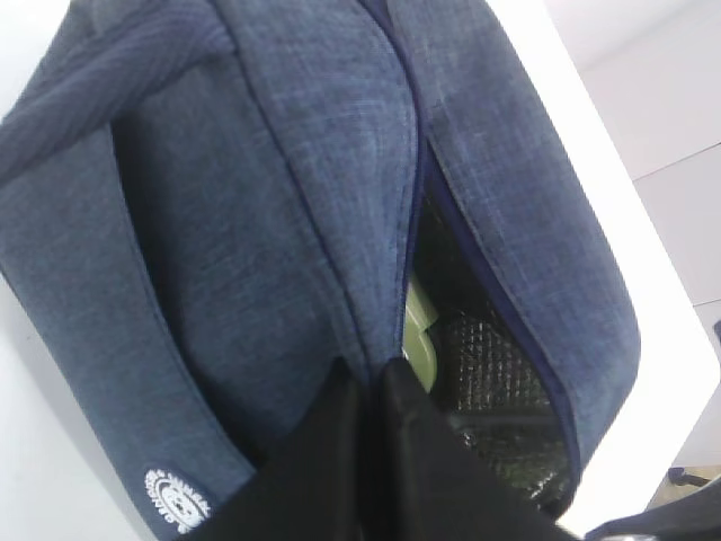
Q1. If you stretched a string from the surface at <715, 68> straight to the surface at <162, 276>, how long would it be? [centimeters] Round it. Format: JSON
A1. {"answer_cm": 154}

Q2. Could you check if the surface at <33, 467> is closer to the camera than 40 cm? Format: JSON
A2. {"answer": true}

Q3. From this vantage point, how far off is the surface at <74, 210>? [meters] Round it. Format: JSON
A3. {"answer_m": 0.14}

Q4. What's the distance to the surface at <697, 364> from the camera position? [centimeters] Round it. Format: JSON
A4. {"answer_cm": 67}

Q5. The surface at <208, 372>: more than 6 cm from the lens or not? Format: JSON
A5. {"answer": true}

